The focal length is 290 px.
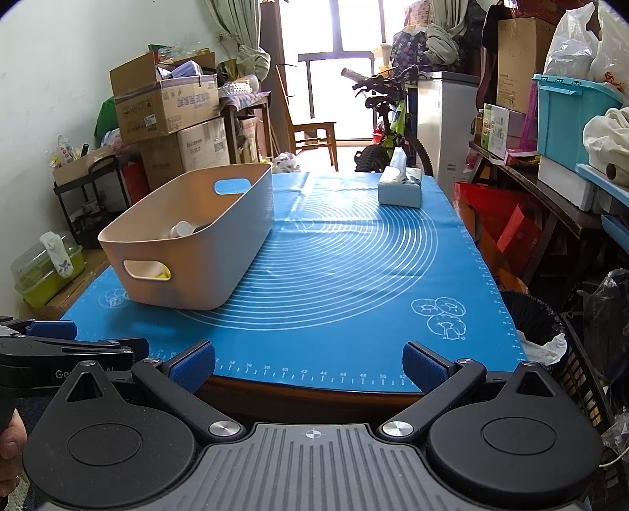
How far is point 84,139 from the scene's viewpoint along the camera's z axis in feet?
3.594

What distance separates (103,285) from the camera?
43.6cm

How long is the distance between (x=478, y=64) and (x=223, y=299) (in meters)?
2.412

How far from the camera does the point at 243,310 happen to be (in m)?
0.366

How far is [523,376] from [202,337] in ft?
1.083

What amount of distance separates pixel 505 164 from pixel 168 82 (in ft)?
4.348

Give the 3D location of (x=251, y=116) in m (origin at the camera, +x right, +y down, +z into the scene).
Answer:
(-0.422, -1.086, 1.741)

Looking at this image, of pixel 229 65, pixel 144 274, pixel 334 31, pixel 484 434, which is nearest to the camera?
pixel 484 434

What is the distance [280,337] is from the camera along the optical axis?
326 mm

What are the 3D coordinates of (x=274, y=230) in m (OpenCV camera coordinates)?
(-0.073, -0.088, 0.541)

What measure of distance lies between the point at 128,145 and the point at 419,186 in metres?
1.169

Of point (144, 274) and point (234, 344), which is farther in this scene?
point (144, 274)

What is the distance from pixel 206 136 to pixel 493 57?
4.619 ft

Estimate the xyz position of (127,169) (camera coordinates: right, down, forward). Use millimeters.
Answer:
(-851, -496, 1077)

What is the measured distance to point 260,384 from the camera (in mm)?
278

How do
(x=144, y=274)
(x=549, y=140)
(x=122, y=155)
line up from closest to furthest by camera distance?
(x=144, y=274) → (x=549, y=140) → (x=122, y=155)

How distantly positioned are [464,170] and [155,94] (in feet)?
4.996

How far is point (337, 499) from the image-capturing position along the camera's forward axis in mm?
39

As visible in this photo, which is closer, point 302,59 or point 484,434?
point 484,434

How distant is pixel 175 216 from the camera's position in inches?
20.53

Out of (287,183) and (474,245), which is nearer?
(474,245)

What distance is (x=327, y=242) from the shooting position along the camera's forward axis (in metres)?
0.490

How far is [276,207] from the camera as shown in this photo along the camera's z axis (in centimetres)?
62.9
